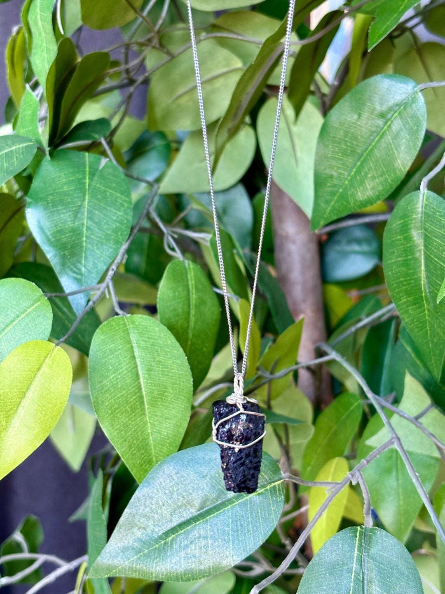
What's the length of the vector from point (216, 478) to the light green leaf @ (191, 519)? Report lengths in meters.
0.015
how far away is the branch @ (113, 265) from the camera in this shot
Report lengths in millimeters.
249
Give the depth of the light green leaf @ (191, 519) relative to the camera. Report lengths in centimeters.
21.3
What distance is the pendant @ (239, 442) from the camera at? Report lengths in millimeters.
220
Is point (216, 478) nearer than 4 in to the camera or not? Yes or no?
No
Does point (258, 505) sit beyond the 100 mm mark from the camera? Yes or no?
Yes
